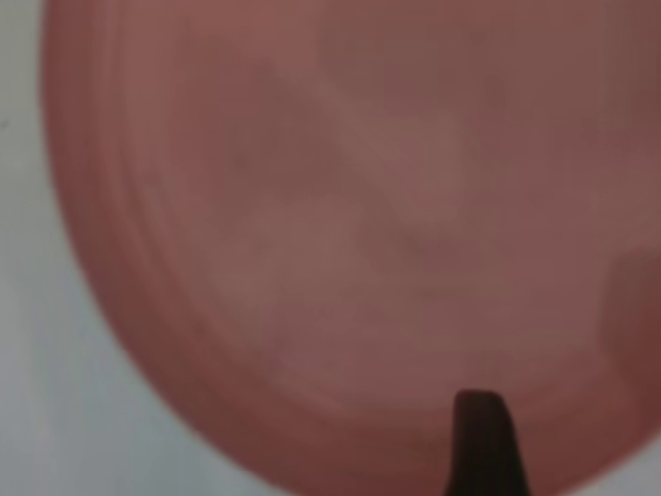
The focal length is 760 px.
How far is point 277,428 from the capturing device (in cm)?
22.4

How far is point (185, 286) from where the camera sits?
0.242 meters

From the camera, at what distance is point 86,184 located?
0.253 metres

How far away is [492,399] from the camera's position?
11.9 centimetres

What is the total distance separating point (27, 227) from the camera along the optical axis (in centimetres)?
30.0

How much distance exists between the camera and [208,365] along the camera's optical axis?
23.7 cm

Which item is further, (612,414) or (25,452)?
(25,452)

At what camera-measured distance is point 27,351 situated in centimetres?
31.4

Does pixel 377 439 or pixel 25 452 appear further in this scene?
pixel 25 452

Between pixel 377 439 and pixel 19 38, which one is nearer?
pixel 377 439

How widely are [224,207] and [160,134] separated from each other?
0.032 metres

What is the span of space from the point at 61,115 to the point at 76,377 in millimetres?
105

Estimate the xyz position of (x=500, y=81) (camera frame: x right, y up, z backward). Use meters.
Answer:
(0.039, 0.038, -0.176)

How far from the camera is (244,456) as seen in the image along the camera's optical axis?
0.740 feet

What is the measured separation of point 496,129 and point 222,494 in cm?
16.1

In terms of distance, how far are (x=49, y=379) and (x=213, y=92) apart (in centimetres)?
15.1

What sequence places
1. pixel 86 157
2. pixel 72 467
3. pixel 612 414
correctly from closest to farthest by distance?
pixel 612 414 → pixel 86 157 → pixel 72 467

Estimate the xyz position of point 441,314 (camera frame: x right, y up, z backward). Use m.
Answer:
(0.028, -0.017, -0.195)

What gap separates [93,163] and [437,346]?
5.07 inches

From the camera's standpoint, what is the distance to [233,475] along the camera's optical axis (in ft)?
0.853

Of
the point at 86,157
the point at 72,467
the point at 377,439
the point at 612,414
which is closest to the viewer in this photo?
the point at 612,414

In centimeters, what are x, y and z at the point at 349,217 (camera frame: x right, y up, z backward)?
(0.5, 0.8, -20.6)

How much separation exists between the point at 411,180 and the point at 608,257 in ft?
0.168
